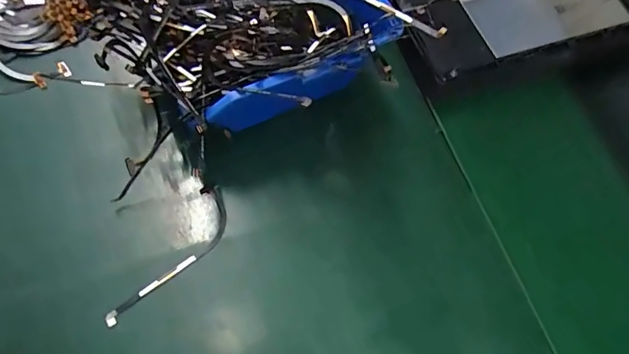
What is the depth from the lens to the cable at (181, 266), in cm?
24.2
